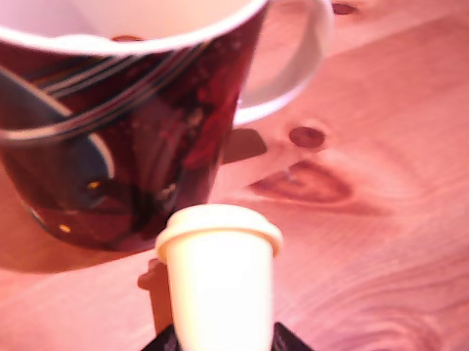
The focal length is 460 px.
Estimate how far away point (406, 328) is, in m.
0.147
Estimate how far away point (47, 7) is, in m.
0.142
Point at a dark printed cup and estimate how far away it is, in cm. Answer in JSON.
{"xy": [110, 140], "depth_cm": 10.5}
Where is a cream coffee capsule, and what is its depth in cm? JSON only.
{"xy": [219, 289], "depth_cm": 11.7}
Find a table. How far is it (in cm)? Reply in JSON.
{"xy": [407, 243], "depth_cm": 16.6}
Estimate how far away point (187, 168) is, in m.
0.125
